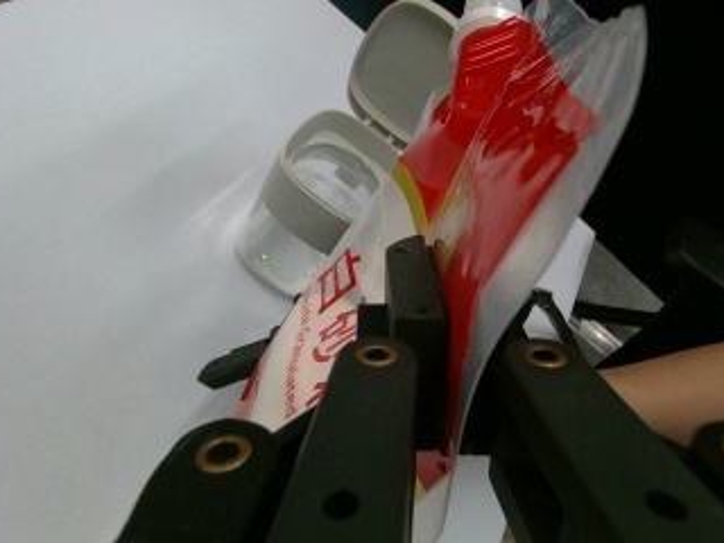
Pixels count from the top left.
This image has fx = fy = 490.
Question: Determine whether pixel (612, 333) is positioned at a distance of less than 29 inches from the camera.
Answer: No

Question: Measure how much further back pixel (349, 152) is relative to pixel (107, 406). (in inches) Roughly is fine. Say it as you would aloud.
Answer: Two inches

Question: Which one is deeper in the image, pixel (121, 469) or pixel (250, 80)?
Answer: Pixel (250, 80)

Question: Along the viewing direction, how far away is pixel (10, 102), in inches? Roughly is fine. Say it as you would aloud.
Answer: Thirteen inches

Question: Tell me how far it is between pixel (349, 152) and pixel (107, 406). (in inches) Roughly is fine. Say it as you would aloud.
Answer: Eight inches

